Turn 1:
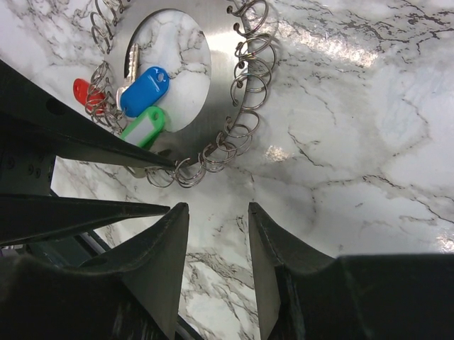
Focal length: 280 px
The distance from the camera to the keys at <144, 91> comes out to 21.2 cm.
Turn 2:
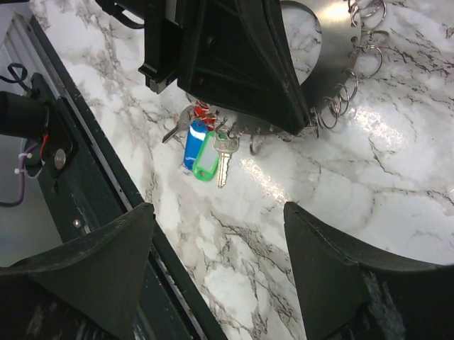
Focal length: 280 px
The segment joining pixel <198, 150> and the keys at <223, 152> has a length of 2.7 cm.
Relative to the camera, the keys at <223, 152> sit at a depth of 25.6 cm.
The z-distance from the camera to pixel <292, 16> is 22.9 cm.
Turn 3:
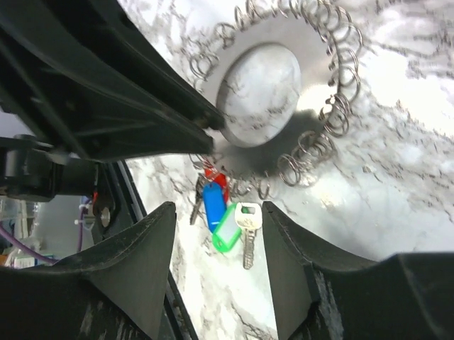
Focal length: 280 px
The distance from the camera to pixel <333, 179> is 17.8 cm.
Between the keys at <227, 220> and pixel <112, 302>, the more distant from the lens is the keys at <227, 220>.
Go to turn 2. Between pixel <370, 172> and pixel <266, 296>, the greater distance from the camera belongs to pixel <266, 296>.
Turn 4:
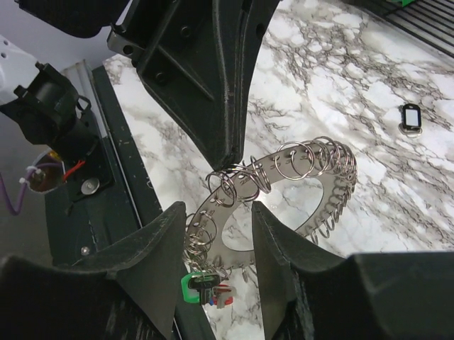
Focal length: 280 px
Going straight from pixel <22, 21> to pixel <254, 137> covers 52.7 cm.
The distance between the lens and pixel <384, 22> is 49.4 cm.
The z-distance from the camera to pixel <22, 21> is 54.6 cm.
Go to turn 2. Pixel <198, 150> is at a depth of 26.7 cm.
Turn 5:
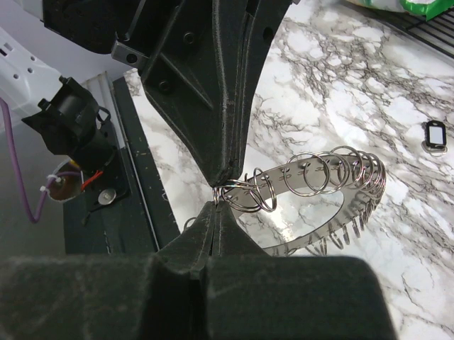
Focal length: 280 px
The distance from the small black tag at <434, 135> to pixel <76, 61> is 70.1 cm.
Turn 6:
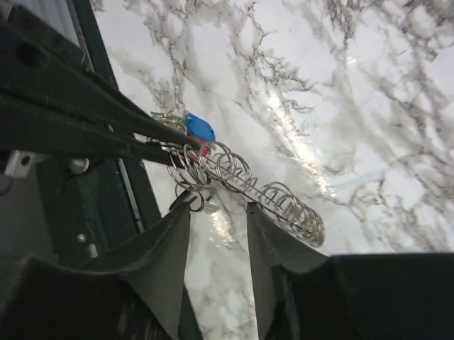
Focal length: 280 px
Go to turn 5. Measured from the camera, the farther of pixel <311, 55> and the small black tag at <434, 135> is pixel <311, 55>.
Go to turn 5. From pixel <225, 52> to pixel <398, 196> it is 29.8 cm.
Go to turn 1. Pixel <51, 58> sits 28.0 cm from the camera.
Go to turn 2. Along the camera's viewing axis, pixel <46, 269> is 6.6 cm out.
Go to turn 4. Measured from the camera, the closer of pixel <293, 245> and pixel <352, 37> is pixel <293, 245>.
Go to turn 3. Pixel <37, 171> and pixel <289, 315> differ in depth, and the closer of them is pixel <289, 315>.
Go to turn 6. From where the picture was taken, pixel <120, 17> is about 42.2 cm away.
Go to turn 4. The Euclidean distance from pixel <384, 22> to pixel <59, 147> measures 58.9 cm.
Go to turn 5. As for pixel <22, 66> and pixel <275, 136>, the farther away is pixel <275, 136>.
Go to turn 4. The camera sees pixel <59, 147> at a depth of 42.0 cm.
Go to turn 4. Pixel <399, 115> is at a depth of 38.2 cm.
